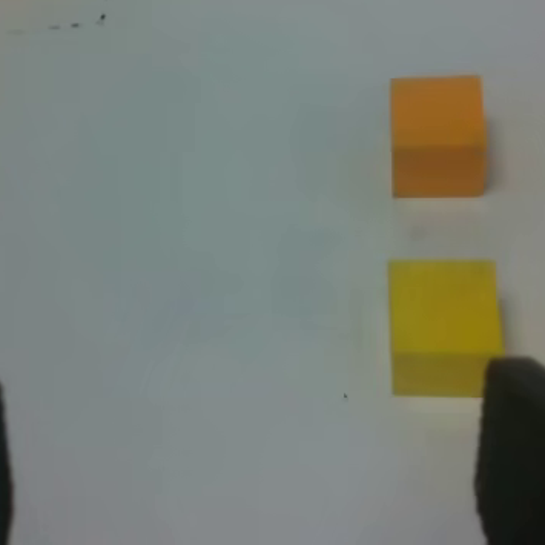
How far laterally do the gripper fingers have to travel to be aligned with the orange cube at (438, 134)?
Taken left-right from the claw, the orange cube at (438, 134) is located 0.108 metres to the right.
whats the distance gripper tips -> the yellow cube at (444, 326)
Measured at the fingertips, my distance to the yellow cube at (444, 326) is 0.249 metres.
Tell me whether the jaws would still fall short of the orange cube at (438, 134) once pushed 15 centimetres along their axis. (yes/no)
yes
